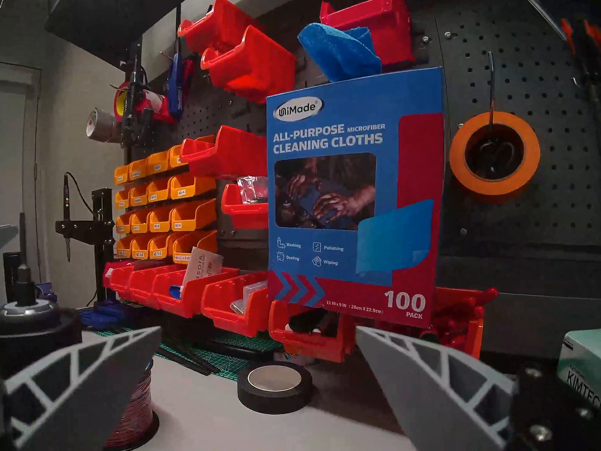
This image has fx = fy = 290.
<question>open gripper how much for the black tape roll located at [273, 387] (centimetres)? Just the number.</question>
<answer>10.4</answer>
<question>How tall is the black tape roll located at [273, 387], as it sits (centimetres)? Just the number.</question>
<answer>2.5</answer>
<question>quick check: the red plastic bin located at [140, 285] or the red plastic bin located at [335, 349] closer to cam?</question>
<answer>red plastic bin located at [335, 349]</answer>
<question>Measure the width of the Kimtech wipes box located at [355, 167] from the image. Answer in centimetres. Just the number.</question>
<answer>17.5</answer>
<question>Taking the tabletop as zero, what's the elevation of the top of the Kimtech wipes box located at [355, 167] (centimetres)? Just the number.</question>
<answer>38.0</answer>
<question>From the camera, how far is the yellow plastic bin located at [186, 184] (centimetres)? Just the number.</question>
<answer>70.3</answer>
